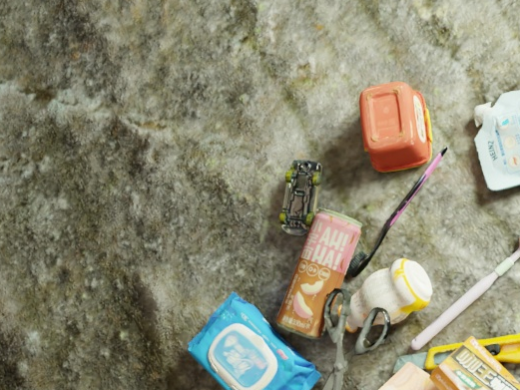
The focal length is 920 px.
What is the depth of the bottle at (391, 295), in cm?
104.6
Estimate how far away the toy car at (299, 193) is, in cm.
109.7
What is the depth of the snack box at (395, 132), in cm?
105.6
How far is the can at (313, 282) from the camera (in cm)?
106.9
